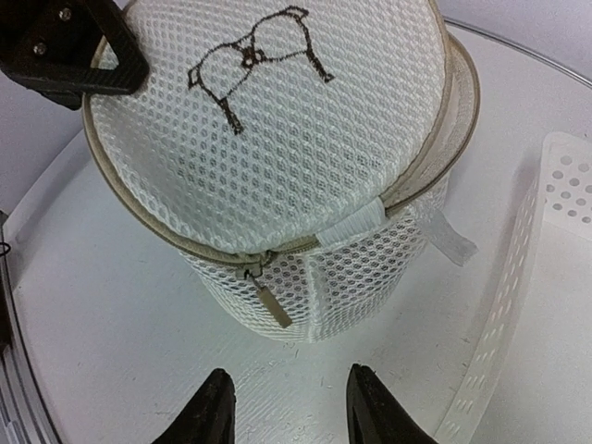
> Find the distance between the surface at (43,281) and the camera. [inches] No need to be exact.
13 in
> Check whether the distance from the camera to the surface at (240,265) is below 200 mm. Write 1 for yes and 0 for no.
1
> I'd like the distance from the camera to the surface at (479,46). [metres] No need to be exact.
0.32 m
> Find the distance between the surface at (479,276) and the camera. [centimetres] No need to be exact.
20 cm
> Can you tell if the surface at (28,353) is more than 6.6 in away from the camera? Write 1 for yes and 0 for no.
1
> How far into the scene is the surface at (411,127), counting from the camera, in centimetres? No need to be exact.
10 cm
